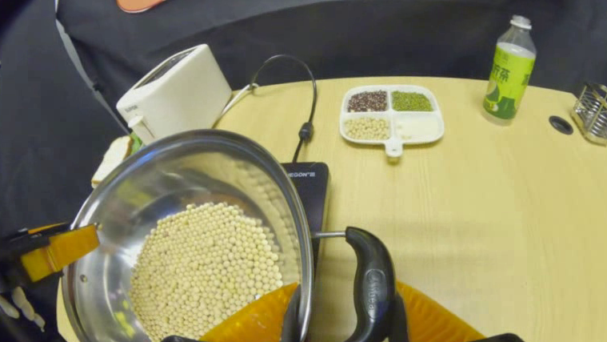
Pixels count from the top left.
Looking at the divided tray at (393, 114) and the surface at (187, 199), the camera sits closer to the surface at (187, 199).
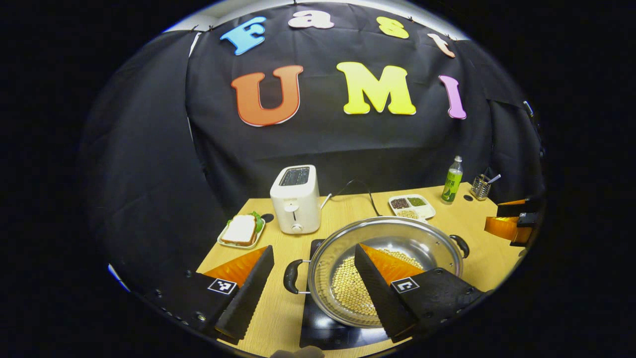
Looking at the white boxy toaster at (294, 199) and the pot at (437, 238), the camera sits closer to the pot.
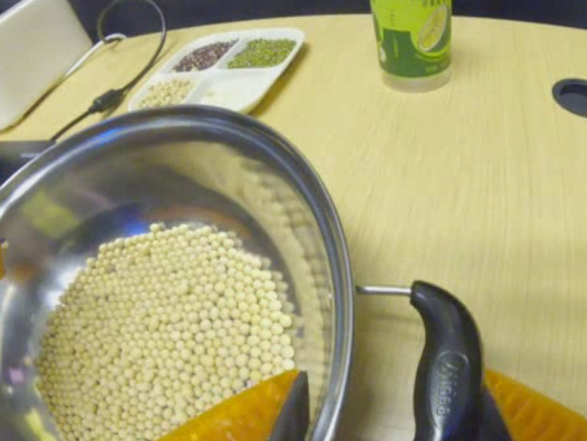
Looking at the surface at (416, 326) and the surface at (448, 147), the camera sits closer to the surface at (416, 326).
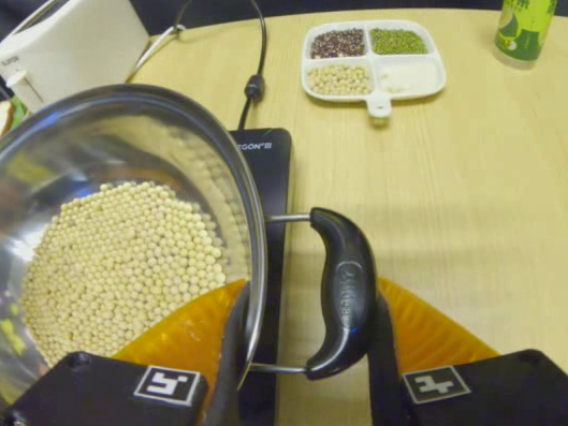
Looking at the surface at (501, 364) and the surface at (58, 282), the camera sits closer to the surface at (501, 364).
